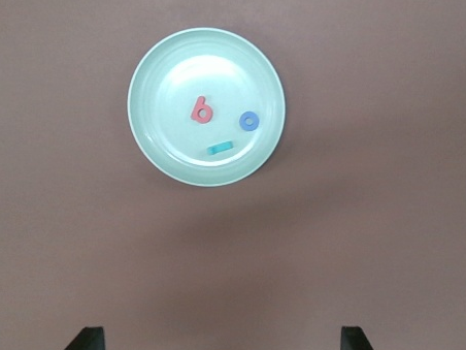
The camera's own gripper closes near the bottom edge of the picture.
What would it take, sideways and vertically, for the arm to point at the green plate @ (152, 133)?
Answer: 117 millimetres to the left, then 96 millimetres up
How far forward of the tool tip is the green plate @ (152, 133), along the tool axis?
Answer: 363 millimetres
